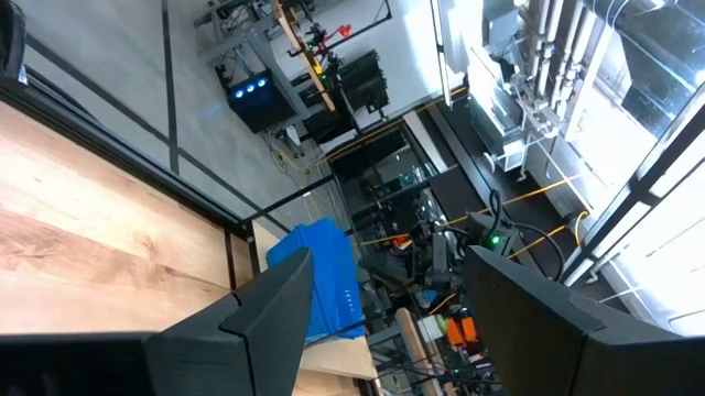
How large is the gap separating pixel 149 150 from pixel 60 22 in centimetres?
70.6

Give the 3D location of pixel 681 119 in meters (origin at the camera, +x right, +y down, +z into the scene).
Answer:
(1.815, -0.460, 1.971)

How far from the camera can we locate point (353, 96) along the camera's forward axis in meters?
4.28

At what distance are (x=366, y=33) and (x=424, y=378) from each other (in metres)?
3.64

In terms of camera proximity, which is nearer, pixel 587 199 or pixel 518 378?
pixel 518 378

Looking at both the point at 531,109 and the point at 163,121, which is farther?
the point at 531,109

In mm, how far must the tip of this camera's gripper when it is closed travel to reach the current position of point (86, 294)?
276

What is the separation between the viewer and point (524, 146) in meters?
4.54

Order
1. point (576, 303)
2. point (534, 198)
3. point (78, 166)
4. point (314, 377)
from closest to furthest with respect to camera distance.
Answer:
point (576, 303), point (78, 166), point (314, 377), point (534, 198)

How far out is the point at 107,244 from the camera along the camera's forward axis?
309 millimetres

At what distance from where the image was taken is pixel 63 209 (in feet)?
0.93

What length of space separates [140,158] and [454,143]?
4.78m

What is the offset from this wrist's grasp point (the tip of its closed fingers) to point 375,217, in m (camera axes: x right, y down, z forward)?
(0.242, 0.188, 4.637)

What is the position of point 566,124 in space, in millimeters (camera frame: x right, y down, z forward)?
(2274, -830, 3821)

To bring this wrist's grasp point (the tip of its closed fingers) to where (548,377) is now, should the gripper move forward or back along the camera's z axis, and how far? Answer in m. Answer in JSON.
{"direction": "back", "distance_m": 0.042}

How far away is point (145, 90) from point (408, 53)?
125.04 inches

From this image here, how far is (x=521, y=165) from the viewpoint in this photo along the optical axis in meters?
4.68

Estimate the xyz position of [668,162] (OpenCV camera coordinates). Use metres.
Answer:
(1.862, -0.235, 2.106)

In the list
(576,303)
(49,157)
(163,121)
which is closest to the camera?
(576,303)

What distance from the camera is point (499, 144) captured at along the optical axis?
4.61 m

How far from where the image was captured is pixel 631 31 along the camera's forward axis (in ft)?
7.60

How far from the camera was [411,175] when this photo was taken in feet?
15.72

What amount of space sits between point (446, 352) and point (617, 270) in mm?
2855

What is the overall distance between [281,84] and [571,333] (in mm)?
3610

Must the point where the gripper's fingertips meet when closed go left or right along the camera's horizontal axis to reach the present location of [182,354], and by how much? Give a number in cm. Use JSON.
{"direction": "left", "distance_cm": 3.0}

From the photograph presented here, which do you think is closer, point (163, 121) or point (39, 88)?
point (39, 88)

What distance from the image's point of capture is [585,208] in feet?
13.54
